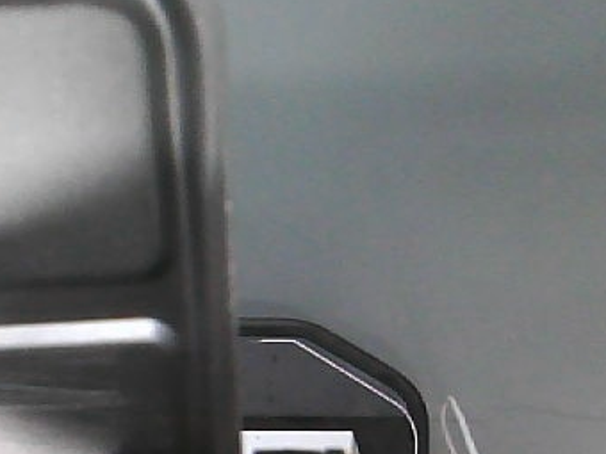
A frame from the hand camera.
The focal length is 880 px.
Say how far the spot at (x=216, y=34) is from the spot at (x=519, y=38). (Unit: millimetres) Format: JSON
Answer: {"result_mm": 889}
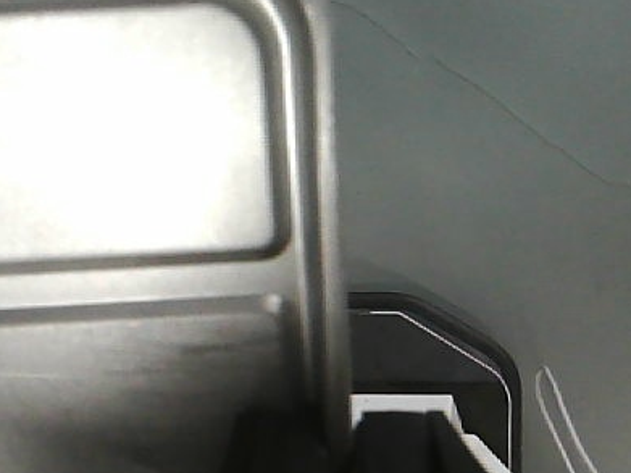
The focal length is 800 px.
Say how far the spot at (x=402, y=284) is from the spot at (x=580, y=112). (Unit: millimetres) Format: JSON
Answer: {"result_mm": 361}
